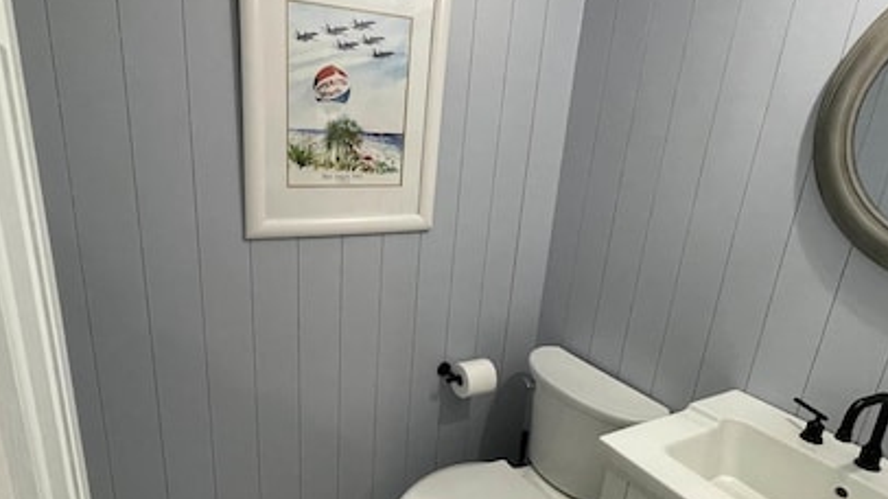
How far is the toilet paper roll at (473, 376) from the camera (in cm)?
174.6
